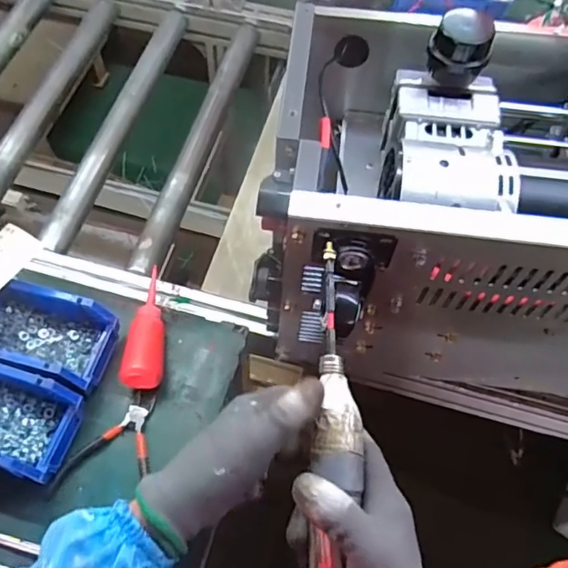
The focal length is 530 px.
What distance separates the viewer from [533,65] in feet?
2.151

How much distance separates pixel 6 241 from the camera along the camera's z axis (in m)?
0.649

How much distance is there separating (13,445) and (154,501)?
0.342 meters

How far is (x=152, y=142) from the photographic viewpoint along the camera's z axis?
1878mm

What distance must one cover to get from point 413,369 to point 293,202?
1.144 ft

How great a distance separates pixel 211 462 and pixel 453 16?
0.453 meters

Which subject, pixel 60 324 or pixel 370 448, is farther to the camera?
pixel 60 324

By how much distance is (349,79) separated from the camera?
709mm

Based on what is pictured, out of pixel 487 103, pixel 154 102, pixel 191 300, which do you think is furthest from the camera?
pixel 154 102

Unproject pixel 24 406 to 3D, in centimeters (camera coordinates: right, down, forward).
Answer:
(-30.7, 14.5, 61.7)

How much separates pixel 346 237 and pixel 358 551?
24.2cm

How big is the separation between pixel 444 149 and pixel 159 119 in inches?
60.76

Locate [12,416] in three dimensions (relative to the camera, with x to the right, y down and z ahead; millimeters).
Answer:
(-319, 156, 611)

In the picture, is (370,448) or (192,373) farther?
(192,373)

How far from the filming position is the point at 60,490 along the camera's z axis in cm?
59.1

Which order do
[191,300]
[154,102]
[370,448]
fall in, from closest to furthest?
[370,448], [191,300], [154,102]

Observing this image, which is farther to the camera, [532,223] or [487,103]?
[487,103]

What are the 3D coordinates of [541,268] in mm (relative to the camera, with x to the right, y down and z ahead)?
(219, -12, 468)

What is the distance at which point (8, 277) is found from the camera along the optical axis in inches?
24.10

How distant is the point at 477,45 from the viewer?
1.723 feet

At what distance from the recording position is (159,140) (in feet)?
6.217

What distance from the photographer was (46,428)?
61.5 cm

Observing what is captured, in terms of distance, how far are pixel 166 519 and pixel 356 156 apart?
1.614 ft
